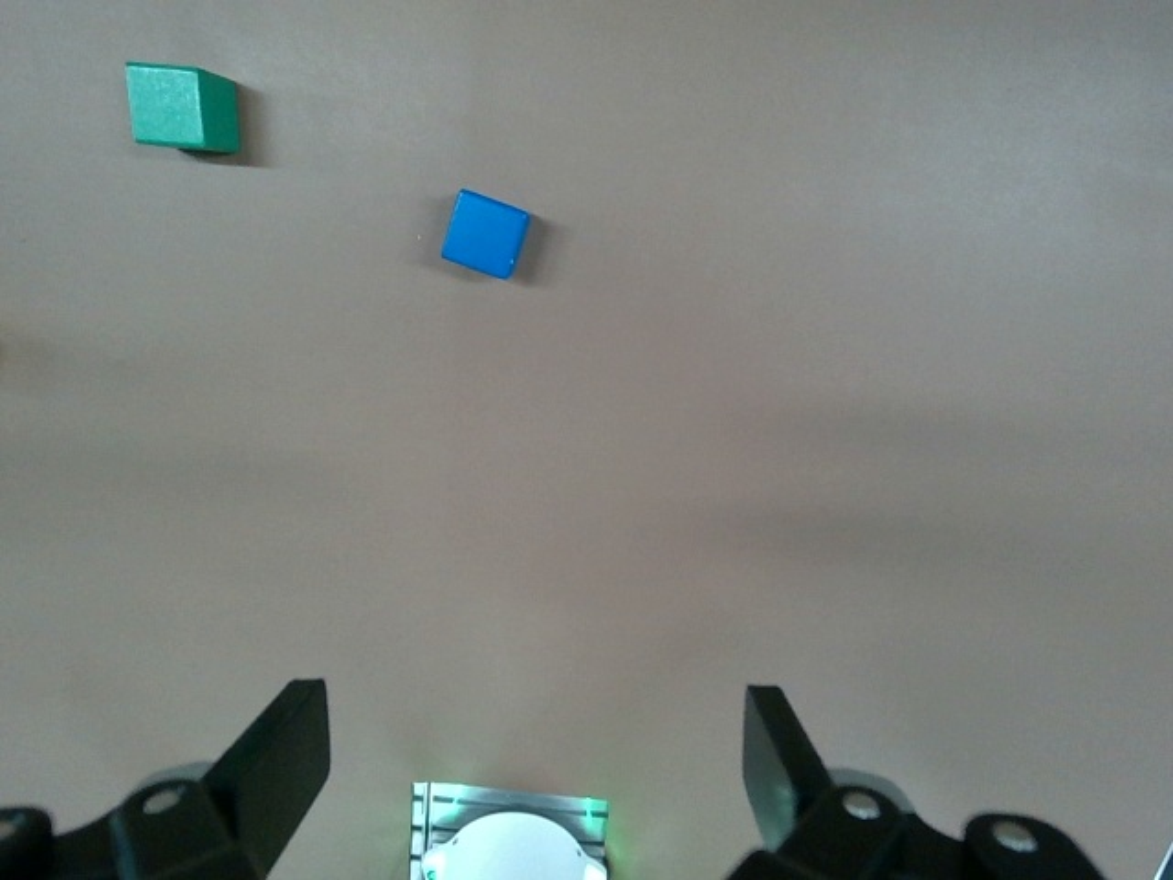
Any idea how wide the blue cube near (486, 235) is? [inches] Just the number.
2.0
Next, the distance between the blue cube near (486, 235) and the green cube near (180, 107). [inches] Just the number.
8.6
